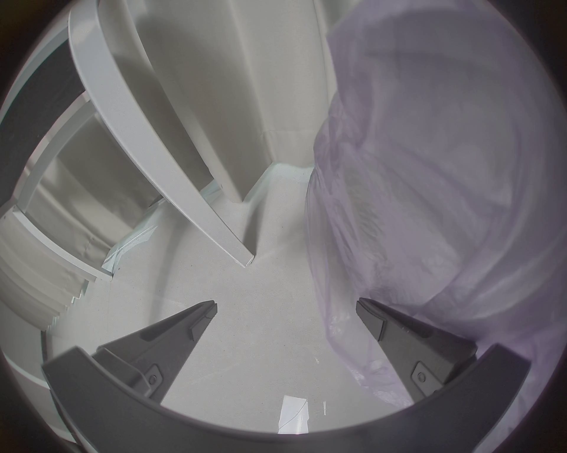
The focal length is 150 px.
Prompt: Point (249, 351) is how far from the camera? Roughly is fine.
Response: approximately 18 cm

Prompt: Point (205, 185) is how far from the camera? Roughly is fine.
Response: approximately 37 cm

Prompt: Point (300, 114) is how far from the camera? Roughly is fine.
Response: approximately 25 cm

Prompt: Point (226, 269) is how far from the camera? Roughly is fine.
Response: approximately 26 cm

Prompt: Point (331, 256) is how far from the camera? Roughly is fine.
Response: approximately 23 cm

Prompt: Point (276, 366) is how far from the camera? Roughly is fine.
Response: approximately 16 cm

